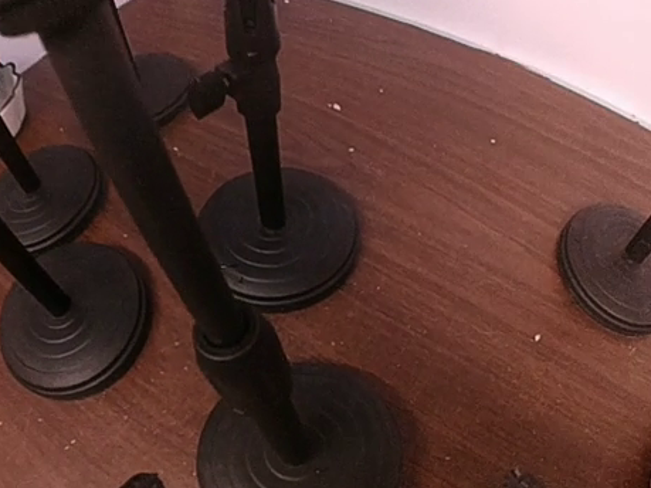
<question>Give me the depth of the spot at pixel (352,378). No need to be exact.</question>
<answer>26 centimeters</answer>
<question>What's the camera depth reading for the spot at pixel (334,335)? No need to be exact.</question>
<answer>29 centimeters</answer>
<question>closer to camera: the spot at pixel (23,258) or the spot at pixel (481,29)?</question>
<answer>the spot at pixel (23,258)</answer>
<question>What's the depth to the spot at pixel (214,464)? No need to be exact.</question>
<answer>23 centimeters</answer>
<question>Less than 10 centimeters between the lens and the spot at pixel (443,253)? Yes or no?</question>
<answer>no</answer>
<question>Let me know the depth of the spot at pixel (54,227). No need to be exact.</question>
<answer>32 centimeters</answer>
